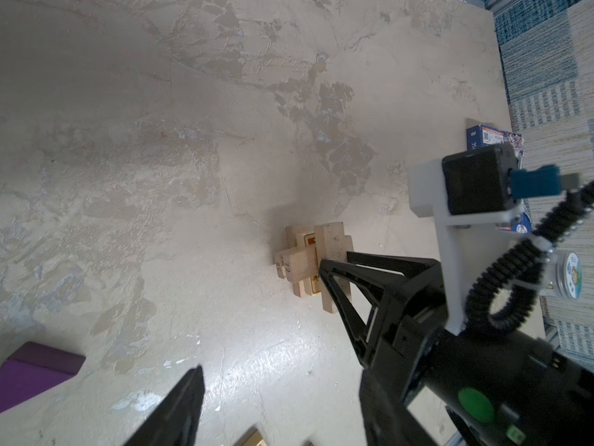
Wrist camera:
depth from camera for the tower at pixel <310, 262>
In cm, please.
roughly 23.7 centimeters
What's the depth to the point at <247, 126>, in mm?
roughly 272 millimeters
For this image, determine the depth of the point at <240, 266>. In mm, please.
roughly 262 millimeters
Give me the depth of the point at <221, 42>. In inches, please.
roughly 10.3 inches
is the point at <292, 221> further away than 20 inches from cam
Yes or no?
no
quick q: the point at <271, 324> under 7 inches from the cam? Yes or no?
no
